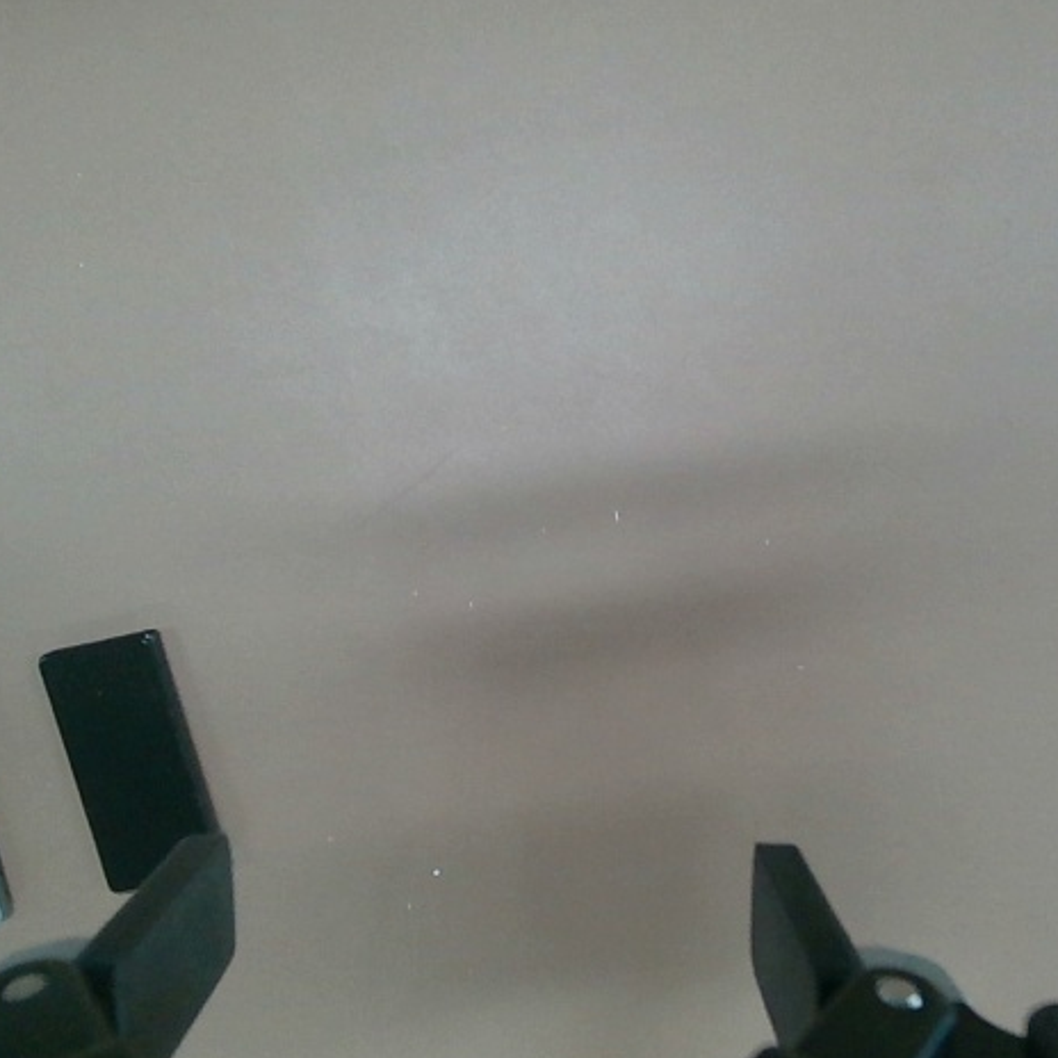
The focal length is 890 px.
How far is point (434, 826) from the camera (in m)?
0.548
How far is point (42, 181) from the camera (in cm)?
48.1
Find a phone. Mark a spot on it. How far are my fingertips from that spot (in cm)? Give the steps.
Where the fingertips would meet: at (501, 862), depth ≈ 16.4 cm
Phone: at (126, 755), depth ≈ 53.3 cm
Ahead = object depth - fingertip depth = 53.3 - 16.4 = 36.9 cm
Right of the fingertips ≈ -25.3 cm
Down from the fingertips ≈ 7.1 cm
Total distance = √(ahead² + right² + down²) = √(36.9² + (-25.3)² + 7.1²) = 45.3 cm
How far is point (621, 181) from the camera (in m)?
0.484
